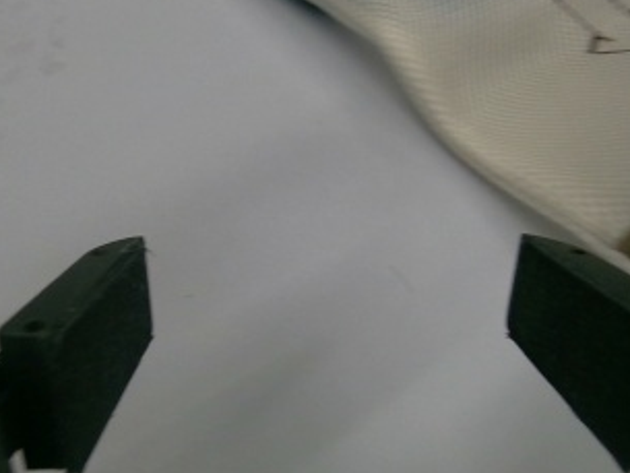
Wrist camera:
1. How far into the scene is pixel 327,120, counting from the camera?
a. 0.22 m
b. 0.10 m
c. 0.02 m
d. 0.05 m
a. 0.22 m
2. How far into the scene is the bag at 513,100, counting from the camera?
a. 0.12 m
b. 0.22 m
b. 0.22 m
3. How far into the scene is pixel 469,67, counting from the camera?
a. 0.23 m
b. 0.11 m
a. 0.23 m
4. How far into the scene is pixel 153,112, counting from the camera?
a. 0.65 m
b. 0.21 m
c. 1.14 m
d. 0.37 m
b. 0.21 m
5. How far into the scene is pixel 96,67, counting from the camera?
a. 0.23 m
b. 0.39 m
a. 0.23 m
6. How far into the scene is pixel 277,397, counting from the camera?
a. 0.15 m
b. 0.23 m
a. 0.15 m
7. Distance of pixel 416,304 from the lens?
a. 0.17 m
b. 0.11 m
a. 0.17 m
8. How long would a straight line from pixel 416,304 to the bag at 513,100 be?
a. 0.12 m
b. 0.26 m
a. 0.12 m
